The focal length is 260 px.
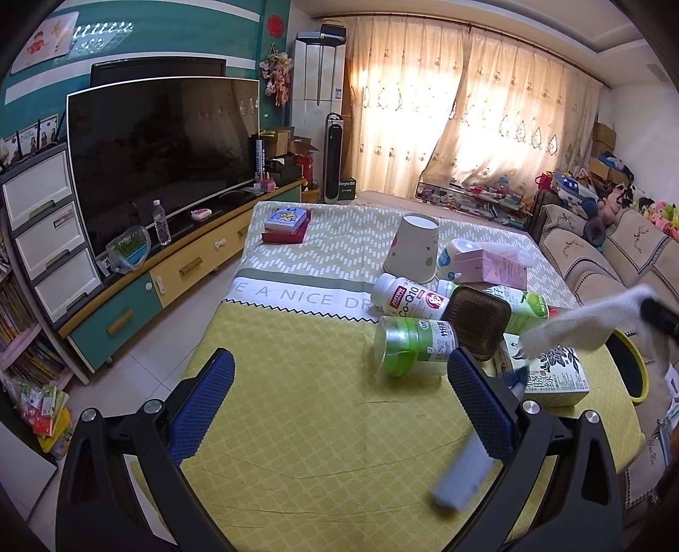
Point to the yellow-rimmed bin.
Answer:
(637,370)

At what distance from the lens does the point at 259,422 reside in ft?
0.61

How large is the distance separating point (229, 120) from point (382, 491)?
198.7 centimetres

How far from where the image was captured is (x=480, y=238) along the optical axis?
0.48 metres

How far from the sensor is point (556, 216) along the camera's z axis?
1.59 m

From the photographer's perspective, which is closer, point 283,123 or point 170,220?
point 170,220

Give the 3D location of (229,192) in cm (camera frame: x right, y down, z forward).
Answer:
(-77.3, -63.4, 170.2)

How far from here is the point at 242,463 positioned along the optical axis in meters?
0.15

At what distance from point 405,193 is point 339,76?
1.50 meters

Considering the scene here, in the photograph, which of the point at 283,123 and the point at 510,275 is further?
the point at 283,123

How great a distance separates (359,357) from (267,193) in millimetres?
1726

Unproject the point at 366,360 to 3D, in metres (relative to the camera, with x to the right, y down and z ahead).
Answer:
(0.030, 0.079, 0.249)

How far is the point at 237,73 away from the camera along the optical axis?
5.059ft

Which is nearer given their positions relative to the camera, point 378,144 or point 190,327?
point 190,327

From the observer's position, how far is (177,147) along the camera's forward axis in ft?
3.87

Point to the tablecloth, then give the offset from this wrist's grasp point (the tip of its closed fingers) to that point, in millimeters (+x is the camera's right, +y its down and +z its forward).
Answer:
(306, 425), offset (-25, 84, 58)

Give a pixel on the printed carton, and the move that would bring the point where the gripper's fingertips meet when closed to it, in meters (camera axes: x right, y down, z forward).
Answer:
(548, 374), offset (0.217, 0.062, 0.059)

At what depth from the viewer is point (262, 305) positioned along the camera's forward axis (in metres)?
0.30

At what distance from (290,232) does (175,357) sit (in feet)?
3.32

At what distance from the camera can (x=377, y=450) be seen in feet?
0.56
